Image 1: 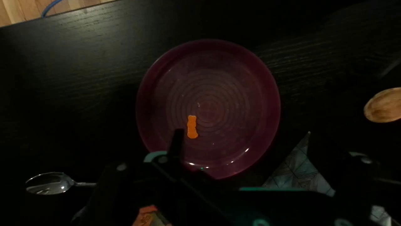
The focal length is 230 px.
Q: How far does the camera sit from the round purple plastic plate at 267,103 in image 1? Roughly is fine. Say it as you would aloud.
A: Thirty-one centimetres
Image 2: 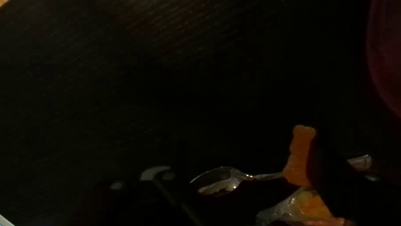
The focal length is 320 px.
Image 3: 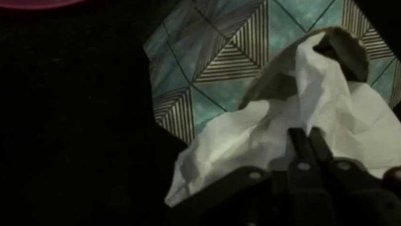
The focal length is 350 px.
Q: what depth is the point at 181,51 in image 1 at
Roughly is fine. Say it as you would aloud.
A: Twenty-eight centimetres
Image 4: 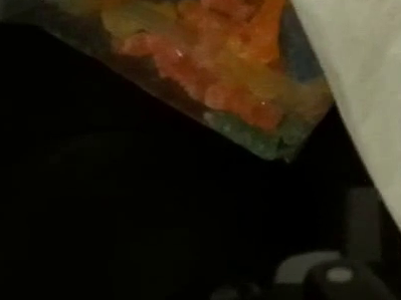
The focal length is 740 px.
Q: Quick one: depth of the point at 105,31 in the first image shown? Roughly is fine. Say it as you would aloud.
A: Twenty-eight centimetres
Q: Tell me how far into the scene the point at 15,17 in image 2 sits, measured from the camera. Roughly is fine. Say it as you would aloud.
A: Twenty-three centimetres
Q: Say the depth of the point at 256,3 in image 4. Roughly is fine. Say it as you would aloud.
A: Twenty-six centimetres
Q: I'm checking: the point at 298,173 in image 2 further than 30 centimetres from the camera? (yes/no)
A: No
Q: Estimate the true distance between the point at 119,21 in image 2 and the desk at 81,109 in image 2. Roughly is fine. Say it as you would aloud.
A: Nine centimetres
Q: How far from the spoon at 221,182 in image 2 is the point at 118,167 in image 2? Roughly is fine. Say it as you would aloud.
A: Ten centimetres
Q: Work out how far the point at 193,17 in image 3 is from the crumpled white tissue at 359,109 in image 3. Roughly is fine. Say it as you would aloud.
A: Eleven centimetres
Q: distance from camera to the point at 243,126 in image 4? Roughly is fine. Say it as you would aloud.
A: Twenty-nine centimetres
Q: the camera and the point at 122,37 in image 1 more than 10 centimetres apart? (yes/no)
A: Yes
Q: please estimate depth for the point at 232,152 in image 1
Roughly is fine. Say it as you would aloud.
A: Thirty-two centimetres
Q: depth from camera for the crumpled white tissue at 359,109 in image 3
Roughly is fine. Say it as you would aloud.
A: Eighteen centimetres
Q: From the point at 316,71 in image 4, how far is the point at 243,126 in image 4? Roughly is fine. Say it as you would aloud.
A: Four centimetres
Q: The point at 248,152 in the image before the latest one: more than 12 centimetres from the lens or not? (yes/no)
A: Yes
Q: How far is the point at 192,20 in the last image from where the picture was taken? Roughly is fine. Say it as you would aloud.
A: Twenty-seven centimetres
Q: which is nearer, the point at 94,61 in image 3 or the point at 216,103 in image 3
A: The point at 216,103 in image 3
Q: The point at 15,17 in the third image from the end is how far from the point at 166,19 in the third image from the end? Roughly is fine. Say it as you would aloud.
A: Eleven centimetres
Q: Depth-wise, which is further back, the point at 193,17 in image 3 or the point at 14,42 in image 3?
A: The point at 14,42 in image 3
